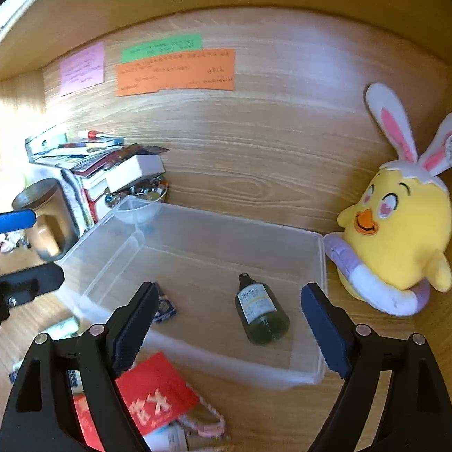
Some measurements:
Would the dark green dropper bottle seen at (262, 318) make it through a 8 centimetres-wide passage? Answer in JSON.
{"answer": true}

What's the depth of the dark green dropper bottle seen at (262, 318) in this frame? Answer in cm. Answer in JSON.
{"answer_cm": 17.0}

